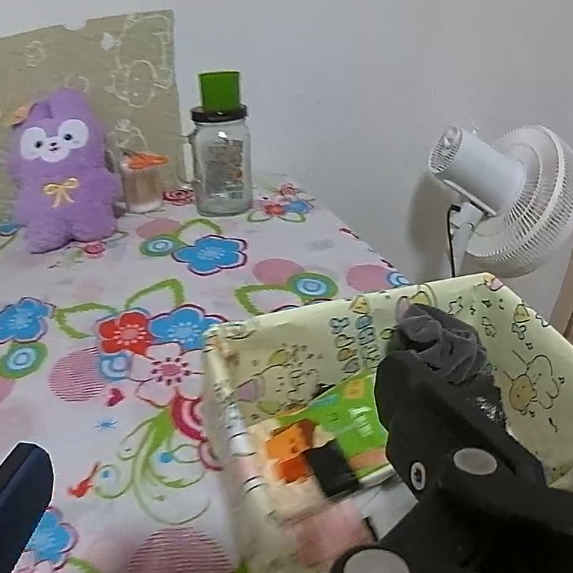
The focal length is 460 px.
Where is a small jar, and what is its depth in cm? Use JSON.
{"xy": [221, 139], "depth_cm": 53.7}
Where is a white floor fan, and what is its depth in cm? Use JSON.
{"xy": [520, 186], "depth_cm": 64.3}
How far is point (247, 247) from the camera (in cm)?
51.6
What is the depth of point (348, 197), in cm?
79.8
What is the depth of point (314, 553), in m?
0.191
